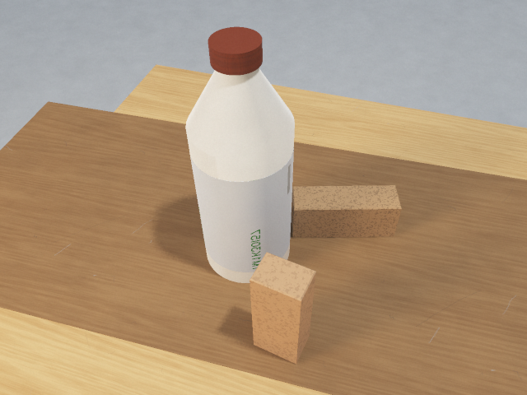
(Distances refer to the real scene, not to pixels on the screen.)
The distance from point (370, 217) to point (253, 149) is 15 cm.
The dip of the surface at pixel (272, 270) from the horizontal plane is 0°.
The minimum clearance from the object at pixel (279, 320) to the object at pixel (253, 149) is 3 cm.
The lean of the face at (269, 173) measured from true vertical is 1°.
